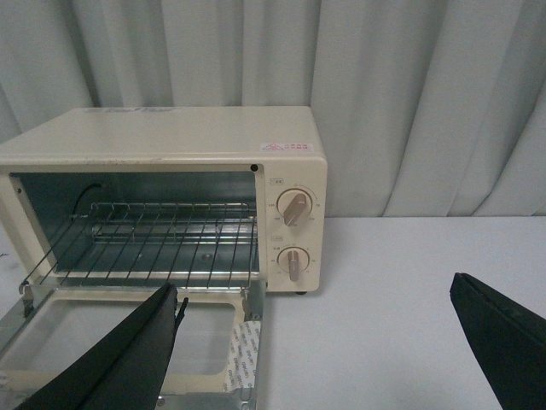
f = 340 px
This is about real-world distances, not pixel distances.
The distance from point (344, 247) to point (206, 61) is 34 centimeters.
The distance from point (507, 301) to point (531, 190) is 62 centimeters.
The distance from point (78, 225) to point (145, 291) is 15 centimeters.
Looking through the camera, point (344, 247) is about 54 centimeters away.
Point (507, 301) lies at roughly 8 centimeters from the camera.
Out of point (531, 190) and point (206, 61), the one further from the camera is point (531, 190).
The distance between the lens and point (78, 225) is 47 centimeters.
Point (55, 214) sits 42 centimeters from the camera.
